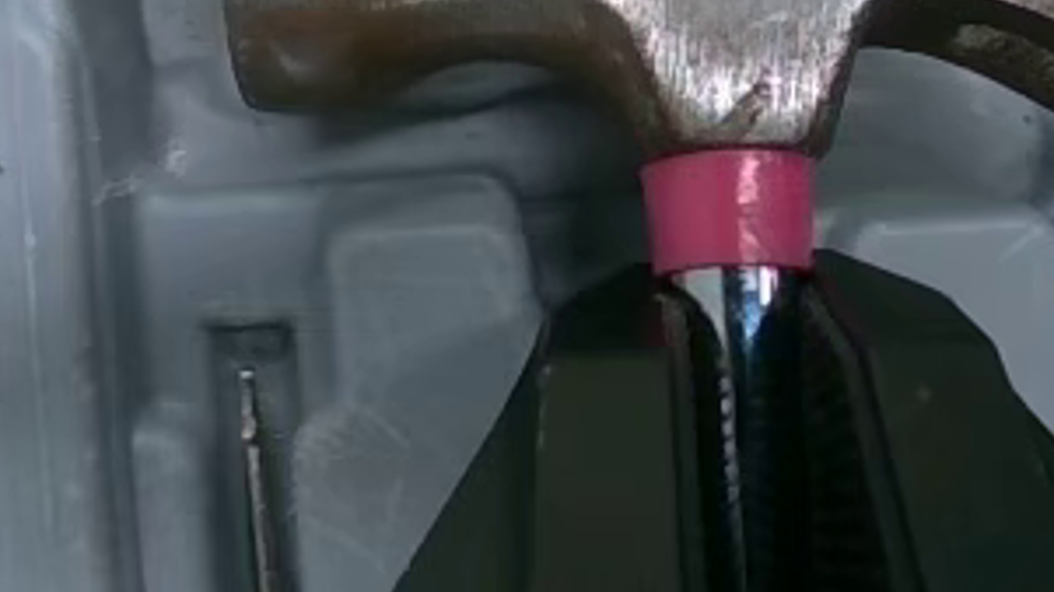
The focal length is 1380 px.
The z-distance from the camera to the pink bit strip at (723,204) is 9 cm.
